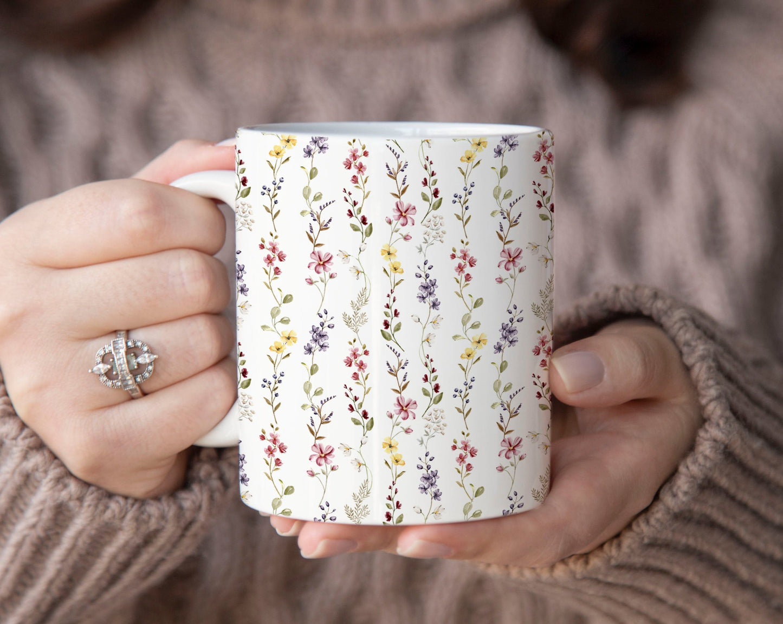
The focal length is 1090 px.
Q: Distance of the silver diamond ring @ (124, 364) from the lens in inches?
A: Its depth is about 11.1in.
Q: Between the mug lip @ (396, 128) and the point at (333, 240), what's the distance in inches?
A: About 2.3in apart.
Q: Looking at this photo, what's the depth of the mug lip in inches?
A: Approximately 11.7in.
